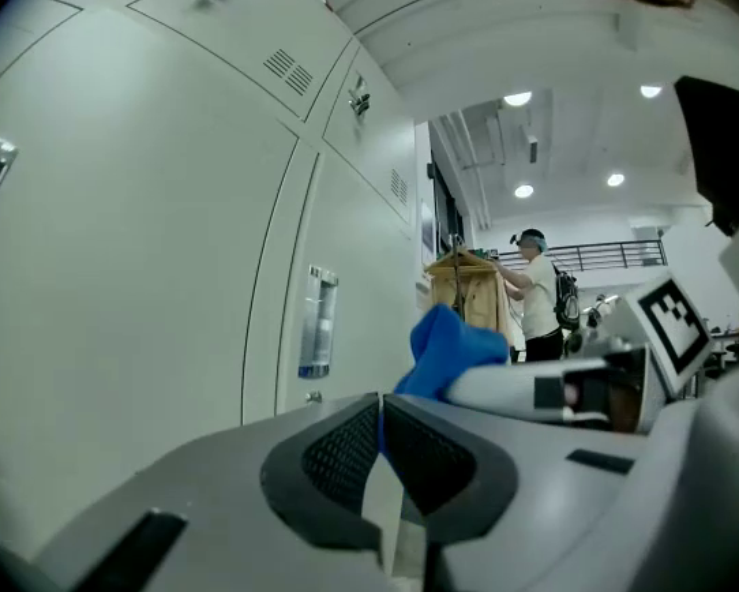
The range from the camera to the blue cloth near [451, 347] is 12.0cm.
From where the picture was taken, the spot at pixel [248, 332] is about 15.7cm away.
Measured from the camera, the farther of the spot at pixel [239, 233] and the spot at pixel [386, 333] is the spot at pixel [386, 333].
The spot at pixel [231, 287] appears at a camera distance of 14.7cm.
Between the spot at pixel [387, 388] and the spot at pixel [202, 308], the lens is nearest to the spot at pixel [202, 308].
Measured in 3D, the distance from the spot at pixel [382, 119] to the blue cloth near [451, 347] is 50.3cm.
In the real scene, the spot at pixel [248, 332] and the spot at pixel [202, 308] are separated by 4.1cm, point to point.
From the viewpoint of this photo, the spot at pixel [382, 119] is 37.7cm away.
